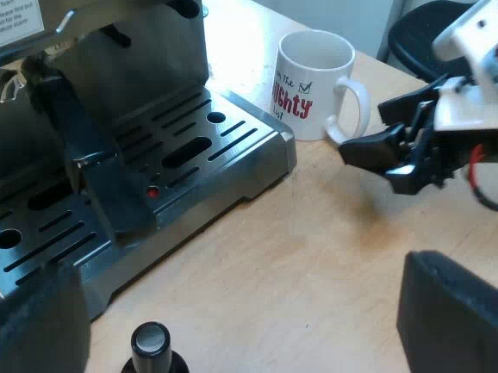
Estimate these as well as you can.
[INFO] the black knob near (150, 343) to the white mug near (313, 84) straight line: 312 millimetres.
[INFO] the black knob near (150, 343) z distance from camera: 326 millimetres.
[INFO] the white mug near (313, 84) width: 96 millimetres.
